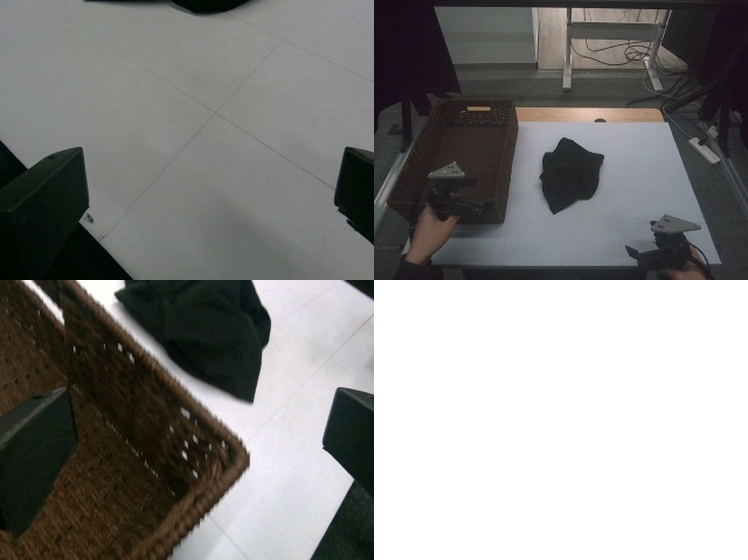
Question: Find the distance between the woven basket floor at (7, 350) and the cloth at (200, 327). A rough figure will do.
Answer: 191 mm

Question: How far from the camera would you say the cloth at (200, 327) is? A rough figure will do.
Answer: 266 mm

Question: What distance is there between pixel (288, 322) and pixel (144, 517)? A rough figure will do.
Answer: 357 mm

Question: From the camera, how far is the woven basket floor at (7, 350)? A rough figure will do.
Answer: 240 mm

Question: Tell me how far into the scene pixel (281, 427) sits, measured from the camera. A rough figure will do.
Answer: 286 mm

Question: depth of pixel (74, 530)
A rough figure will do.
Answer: 182 mm

